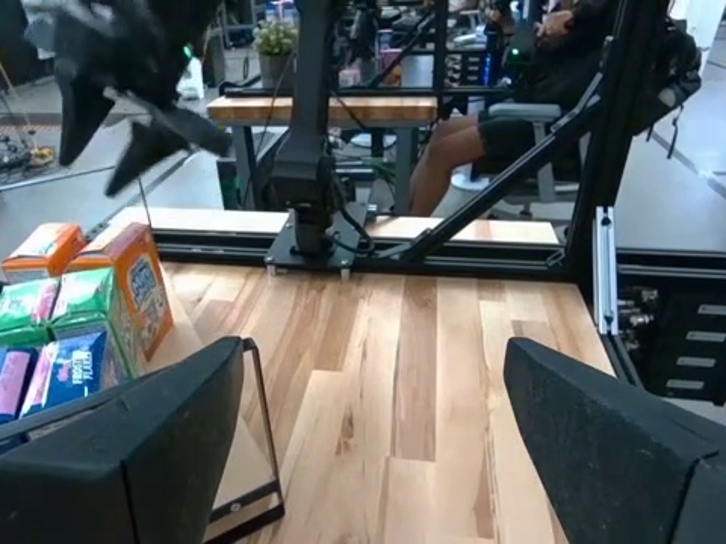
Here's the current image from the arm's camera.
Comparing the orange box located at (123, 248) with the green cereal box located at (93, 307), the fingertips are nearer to the green cereal box.
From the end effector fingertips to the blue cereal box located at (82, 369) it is 26 cm.
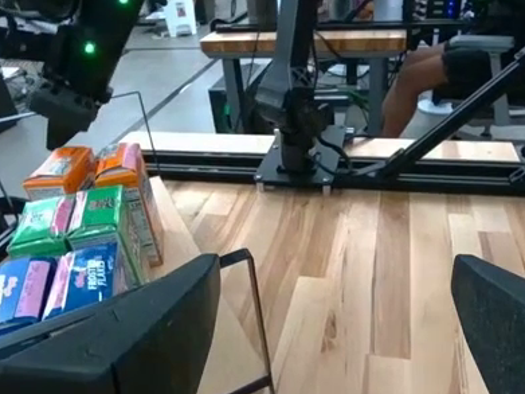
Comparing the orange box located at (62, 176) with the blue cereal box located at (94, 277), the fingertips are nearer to the blue cereal box.
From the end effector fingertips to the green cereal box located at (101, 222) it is 30 cm.
